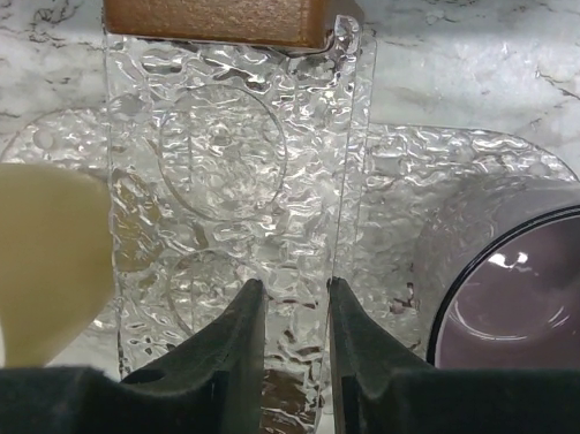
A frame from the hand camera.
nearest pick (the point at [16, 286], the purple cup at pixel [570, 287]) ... the point at [16, 286]
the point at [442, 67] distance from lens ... 19 cm
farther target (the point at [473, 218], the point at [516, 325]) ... the point at [516, 325]
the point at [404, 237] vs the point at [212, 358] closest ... the point at [212, 358]
